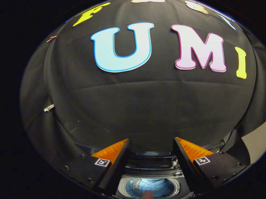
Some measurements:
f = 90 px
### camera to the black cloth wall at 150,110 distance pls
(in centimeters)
51.9 cm

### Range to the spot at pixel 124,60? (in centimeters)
41.5 cm

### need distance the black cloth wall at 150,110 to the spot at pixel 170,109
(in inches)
4.7 in

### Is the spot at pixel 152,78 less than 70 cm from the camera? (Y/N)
Y

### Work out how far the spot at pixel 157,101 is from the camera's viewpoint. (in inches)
19.3 in

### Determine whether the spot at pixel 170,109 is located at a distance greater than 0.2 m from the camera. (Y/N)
Y

